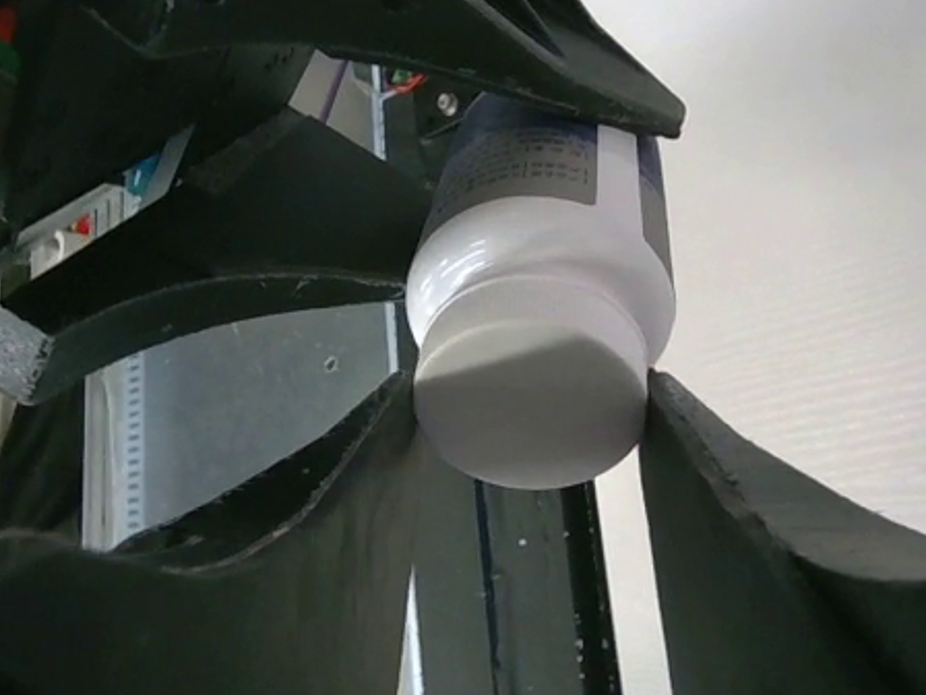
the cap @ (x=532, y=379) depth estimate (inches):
5.0
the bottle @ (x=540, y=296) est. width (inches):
1.9
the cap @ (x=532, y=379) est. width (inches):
1.4
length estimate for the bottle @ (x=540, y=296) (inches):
2.8
